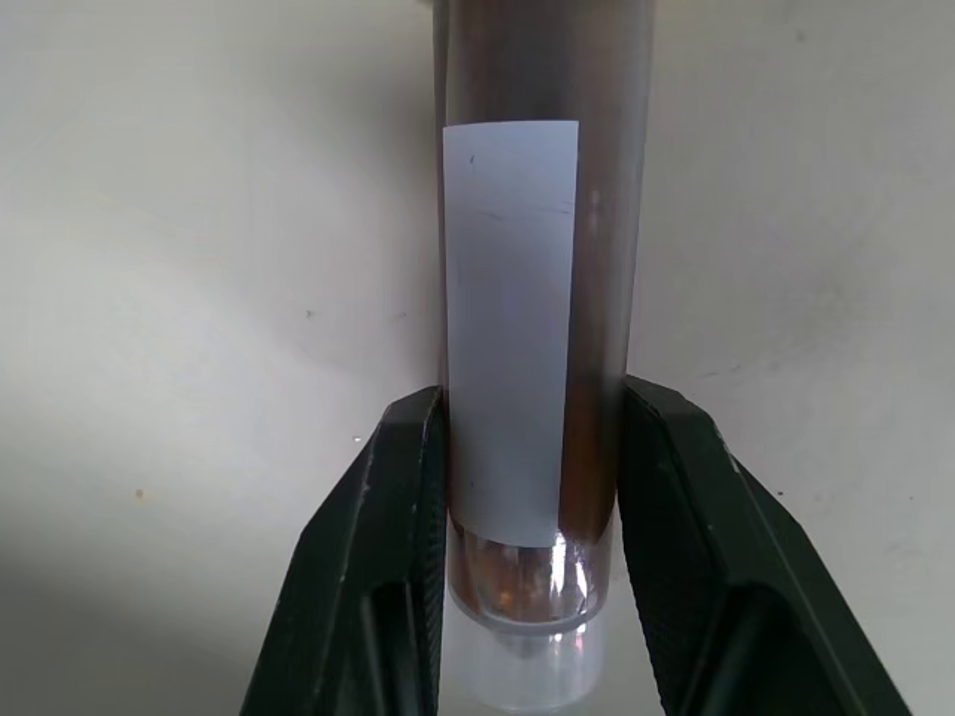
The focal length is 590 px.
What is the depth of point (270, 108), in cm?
10.1
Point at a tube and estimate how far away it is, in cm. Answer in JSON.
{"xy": [542, 81], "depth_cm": 6.7}
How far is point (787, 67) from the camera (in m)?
0.094
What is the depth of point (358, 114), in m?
0.100
